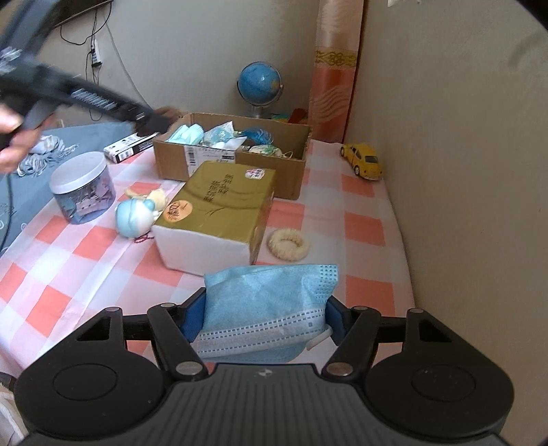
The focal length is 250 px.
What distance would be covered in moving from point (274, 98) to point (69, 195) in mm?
1034

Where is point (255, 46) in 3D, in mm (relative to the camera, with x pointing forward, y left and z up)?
(1016, 50, 939)

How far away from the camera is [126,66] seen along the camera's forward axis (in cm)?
111.5

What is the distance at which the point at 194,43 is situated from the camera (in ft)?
3.359

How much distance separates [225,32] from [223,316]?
4.518 ft

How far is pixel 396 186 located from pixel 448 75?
0.659 feet

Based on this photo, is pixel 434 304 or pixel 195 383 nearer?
pixel 195 383

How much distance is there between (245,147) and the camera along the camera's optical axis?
1.340 feet

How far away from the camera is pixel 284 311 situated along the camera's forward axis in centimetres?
11.2

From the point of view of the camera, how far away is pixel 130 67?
44.14 inches

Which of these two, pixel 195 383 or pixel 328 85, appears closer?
pixel 195 383

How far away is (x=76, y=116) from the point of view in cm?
135.5

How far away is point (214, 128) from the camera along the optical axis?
417 mm

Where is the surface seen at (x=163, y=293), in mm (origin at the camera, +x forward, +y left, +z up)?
(236, 102, -58)

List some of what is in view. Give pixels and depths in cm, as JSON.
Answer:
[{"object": "gold-topped box", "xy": [219, 209], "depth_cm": 23.7}, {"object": "cream scrunchie", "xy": [288, 244], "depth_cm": 29.2}, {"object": "small pale blue plush toy", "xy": [135, 218], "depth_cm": 26.2}, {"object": "tabletop", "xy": [363, 226], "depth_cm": 32.2}, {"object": "bunched blue face mask", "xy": [271, 302], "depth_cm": 11.5}, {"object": "open cardboard box", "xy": [275, 165], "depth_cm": 31.9}]

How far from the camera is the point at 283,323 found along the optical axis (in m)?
0.110

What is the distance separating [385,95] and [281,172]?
335 millimetres

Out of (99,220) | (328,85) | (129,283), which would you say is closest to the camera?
(129,283)
